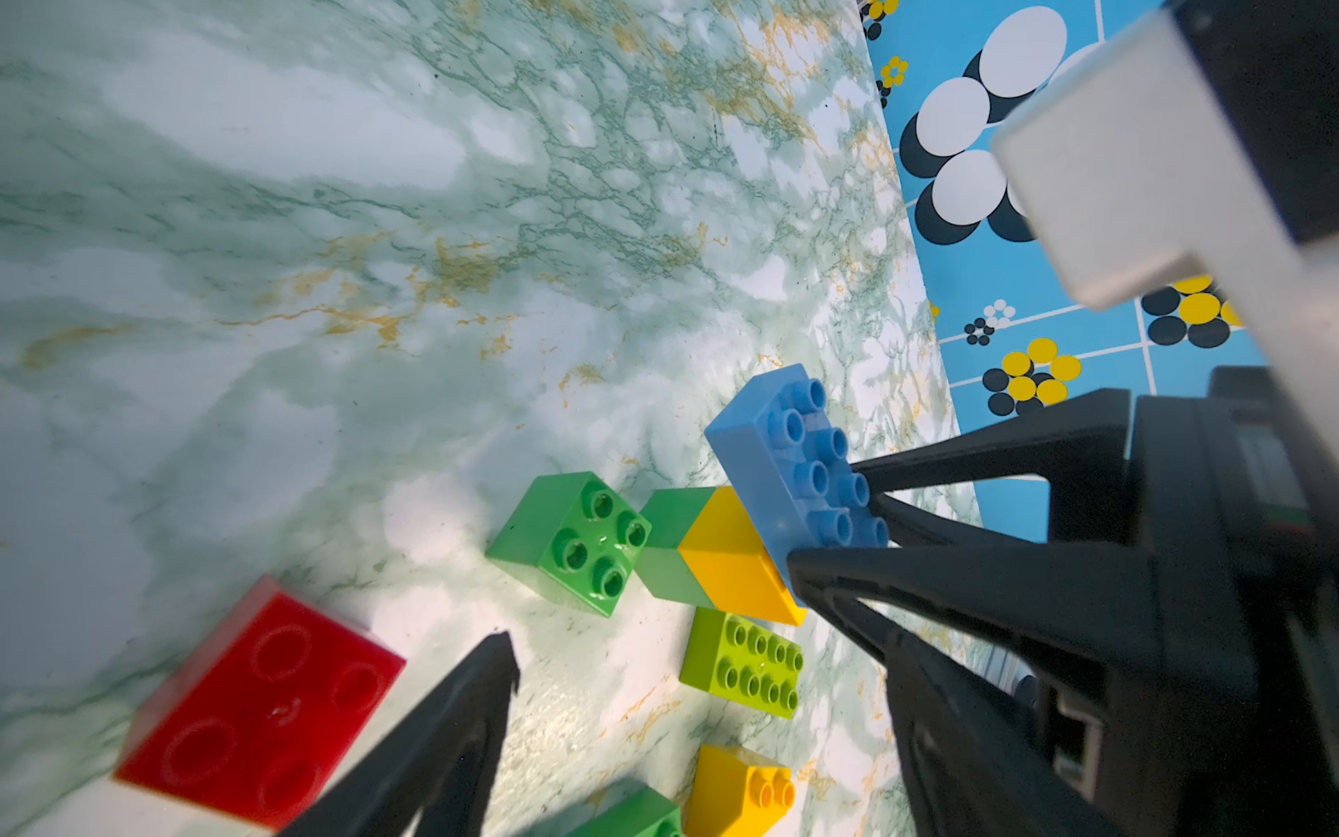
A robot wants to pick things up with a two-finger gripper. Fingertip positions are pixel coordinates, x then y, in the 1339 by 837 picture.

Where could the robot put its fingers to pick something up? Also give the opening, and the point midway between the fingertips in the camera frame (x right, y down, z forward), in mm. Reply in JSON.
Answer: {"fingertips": [[521, 432], [568, 662]], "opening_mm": 77, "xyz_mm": [-51, 50, 164]}

